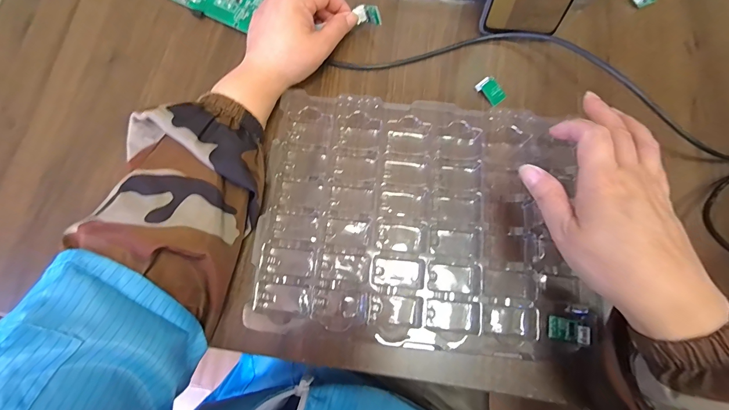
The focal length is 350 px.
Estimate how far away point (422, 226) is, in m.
0.29
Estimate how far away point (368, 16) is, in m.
0.33
